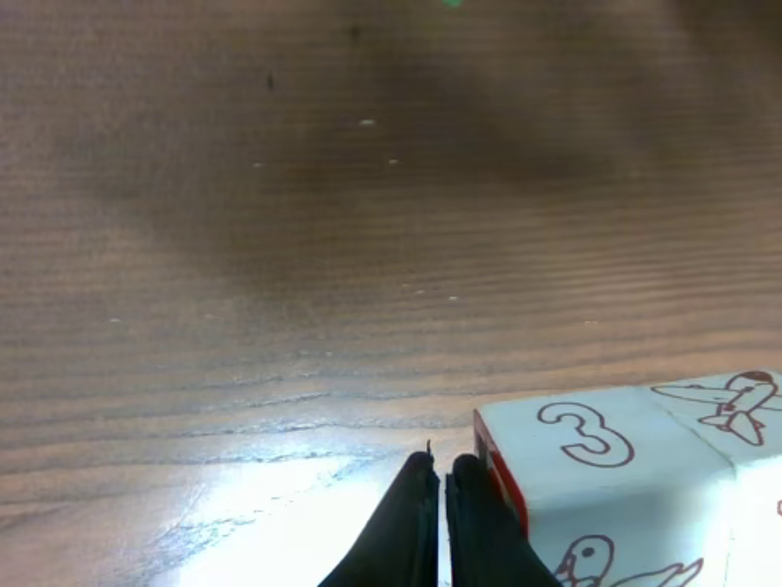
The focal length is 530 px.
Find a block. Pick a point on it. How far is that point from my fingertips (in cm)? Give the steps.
Where the fingertips would meet: at (441, 482), depth ≈ 9.5 cm
Block: at (616, 486), depth ≈ 7.6 cm
Ahead = object depth - fingertip depth = 7.6 - 9.5 = -1.9 cm
Right of the fingertips ≈ 2.5 cm
Down from the fingertips ≈ -0.6 cm
Total distance = √(ahead² + right² + down²) = √((-1.9)² + 2.5² + (-0.6)²) = 3.2 cm
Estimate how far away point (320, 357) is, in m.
0.200
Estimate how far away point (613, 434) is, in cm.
8.7
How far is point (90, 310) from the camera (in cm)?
18.2
